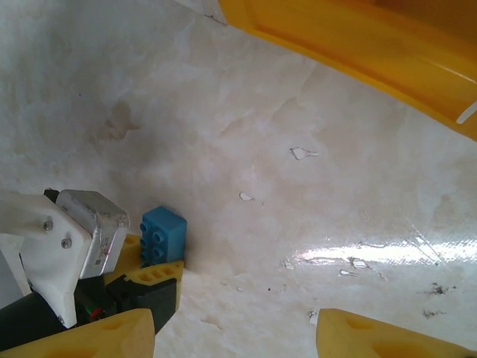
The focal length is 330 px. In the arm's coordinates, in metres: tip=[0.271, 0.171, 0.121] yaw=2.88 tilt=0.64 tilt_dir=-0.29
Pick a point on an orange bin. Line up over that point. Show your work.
Orange bin: at (365, 41)
Going straight down, the gripper lands at: (357, 198)
Offset right in the image ≈ 0.004 m
Offset up in the image ≈ 0.075 m
Image right, in the arm's axes = (cos(yaw), sin(yaw)) = (cos(2.88), sin(2.88)) = (-0.966, 0.259)
Image up, in the arm's axes = (-sin(yaw), cos(yaw)) = (-0.259, -0.966)
Move = offset right × image right + offset up × image up = 0.004 × (-0.966, 0.259) + 0.075 × (-0.259, -0.966) = (-0.023, -0.071) m
Goal = tip + move = (0.271, 0.171) + (-0.023, -0.071) = (0.248, 0.100) m
Distance to move = √((-0.023)² + (-0.071)²) = 0.075 m
Lined up to begin with (within 0.02 m)? 0.075 ≥ 0.02, so no
